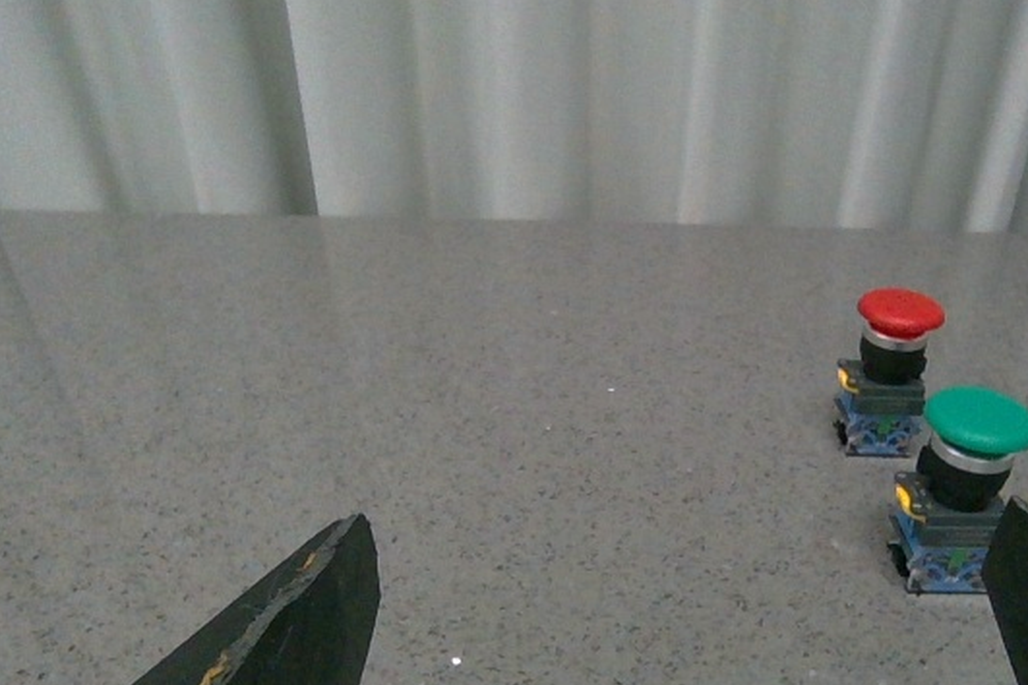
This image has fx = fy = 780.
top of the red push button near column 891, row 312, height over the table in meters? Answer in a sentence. It reaches 0.076 meters.
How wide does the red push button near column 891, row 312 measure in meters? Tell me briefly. Probably around 0.035 meters.
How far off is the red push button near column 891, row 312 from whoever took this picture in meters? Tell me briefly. Looks like 0.349 meters.
